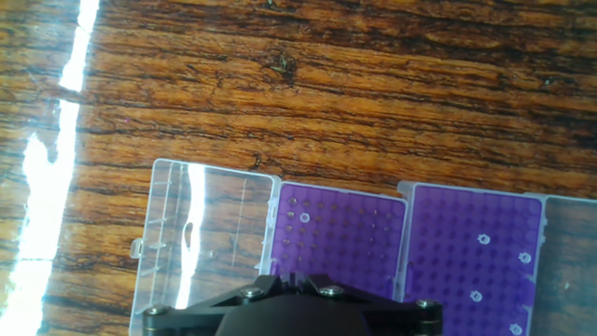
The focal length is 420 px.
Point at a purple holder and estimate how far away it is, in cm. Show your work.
Location: (339, 225)
Edge pixels: (275, 229), (399, 249)
Apparent span = √((399 - 275)² + (249 - 229)²) = 126 px
Actual span ≈ 7.9 cm
Distance from the camera = focal length × actual span / apparent span = 420 × 7.9 / 126 = 26.3 cm
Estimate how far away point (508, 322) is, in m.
0.26
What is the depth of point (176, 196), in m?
0.30
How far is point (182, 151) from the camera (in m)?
0.31
